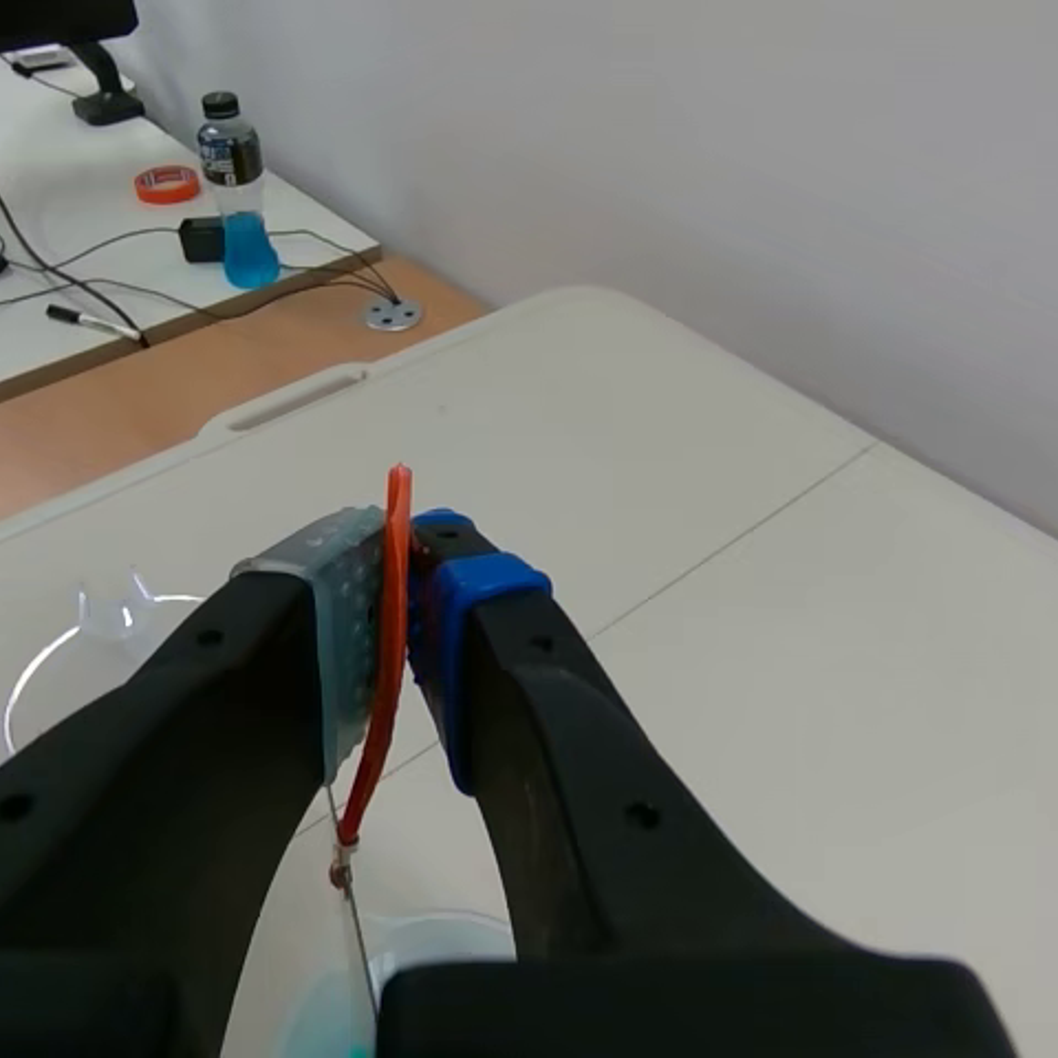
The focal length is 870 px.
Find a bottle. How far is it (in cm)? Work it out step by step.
Pixel: (230, 144)
Opposite edges: (220, 94), (252, 287)
Span in pixels = √((252 − 220)² + (287 − 94)²) = 196 px
Physical span ≈ 22.2 cm
Distance = focal length × physical span ÷ span in pixels = 870 × 22.2 ÷ 196 = 98.5 cm
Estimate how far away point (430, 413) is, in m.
0.574
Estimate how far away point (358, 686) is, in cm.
11.8
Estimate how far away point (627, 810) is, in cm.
6.7
